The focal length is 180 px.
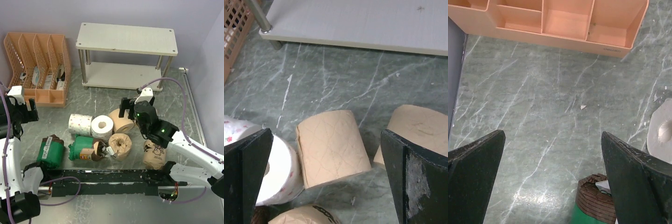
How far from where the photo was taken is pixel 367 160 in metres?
0.294

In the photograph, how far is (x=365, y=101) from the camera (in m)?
0.412

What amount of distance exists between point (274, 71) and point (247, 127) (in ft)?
0.645

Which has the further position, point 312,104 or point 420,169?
point 312,104

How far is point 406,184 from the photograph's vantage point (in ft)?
0.317

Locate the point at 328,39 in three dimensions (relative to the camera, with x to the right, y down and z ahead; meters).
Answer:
(-0.016, -0.163, 0.413)

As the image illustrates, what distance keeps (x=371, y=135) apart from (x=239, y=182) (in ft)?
1.021

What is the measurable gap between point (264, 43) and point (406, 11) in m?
0.382

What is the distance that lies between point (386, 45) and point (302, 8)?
238 millimetres

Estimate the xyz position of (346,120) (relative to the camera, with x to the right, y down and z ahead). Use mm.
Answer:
(17, 14, 308)

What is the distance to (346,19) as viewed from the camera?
423 millimetres

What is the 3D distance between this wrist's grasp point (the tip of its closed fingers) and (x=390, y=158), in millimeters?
51

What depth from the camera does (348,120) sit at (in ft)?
1.016

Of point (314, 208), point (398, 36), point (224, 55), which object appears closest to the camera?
point (314, 208)

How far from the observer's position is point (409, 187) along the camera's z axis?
93 mm

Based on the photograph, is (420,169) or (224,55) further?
(224,55)

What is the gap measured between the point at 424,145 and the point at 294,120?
0.273 m

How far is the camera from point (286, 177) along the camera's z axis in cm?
26.1

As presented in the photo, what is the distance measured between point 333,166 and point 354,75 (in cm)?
24.4

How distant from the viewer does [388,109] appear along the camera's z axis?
399mm

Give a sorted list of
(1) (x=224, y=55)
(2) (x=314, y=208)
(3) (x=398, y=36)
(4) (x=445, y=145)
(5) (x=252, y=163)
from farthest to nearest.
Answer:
(1) (x=224, y=55) → (3) (x=398, y=36) → (2) (x=314, y=208) → (4) (x=445, y=145) → (5) (x=252, y=163)

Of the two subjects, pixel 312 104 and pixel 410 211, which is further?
pixel 312 104

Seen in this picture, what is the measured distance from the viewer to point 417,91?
40.4cm

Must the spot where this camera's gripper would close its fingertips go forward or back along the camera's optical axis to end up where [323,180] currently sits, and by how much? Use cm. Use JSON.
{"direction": "forward", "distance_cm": 11.4}

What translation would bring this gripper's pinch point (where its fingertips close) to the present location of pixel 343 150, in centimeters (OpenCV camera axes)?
(1.7, 4.3, 13.0)

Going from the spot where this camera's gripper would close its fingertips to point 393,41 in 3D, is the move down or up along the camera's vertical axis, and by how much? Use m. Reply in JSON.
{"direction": "up", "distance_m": 0.163}

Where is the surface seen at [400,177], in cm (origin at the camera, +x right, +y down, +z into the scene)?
(3.7, 3.7, 10.5)
